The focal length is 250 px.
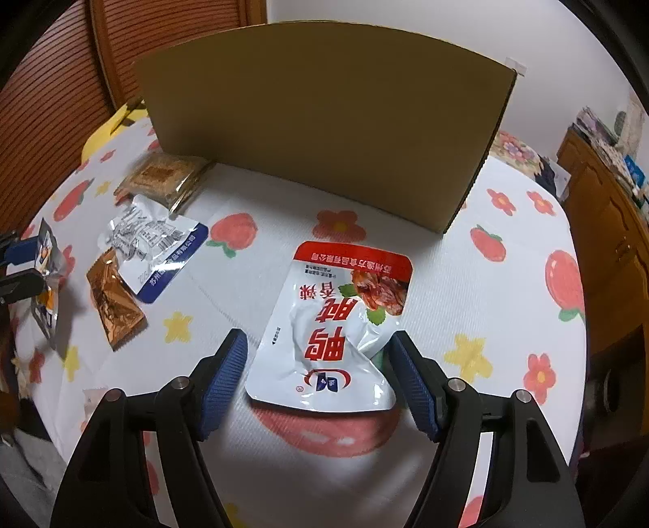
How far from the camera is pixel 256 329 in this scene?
124 millimetres

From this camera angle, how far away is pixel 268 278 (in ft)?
0.462

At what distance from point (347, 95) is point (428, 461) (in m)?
0.191

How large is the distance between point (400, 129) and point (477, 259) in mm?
101

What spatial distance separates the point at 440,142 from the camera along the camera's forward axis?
0.356 feet

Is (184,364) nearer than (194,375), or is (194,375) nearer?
(194,375)

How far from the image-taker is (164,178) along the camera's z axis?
16.9 cm

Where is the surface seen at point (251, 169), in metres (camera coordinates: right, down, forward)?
(-0.055, -0.084, 0.194)

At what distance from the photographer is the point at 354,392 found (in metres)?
0.099

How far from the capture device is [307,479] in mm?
84

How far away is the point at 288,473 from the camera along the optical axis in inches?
3.36

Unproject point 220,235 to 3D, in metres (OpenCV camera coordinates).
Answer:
(-0.065, -0.023, 0.158)

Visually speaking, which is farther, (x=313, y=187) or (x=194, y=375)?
(x=313, y=187)

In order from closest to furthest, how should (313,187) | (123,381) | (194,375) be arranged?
(194,375)
(123,381)
(313,187)

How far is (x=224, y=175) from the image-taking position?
194 mm

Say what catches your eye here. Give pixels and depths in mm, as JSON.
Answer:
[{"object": "white-and-red pouch", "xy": [337, 325], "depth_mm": 113}]

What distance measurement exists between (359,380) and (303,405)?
0.088 feet

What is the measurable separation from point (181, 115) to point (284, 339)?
0.207 metres
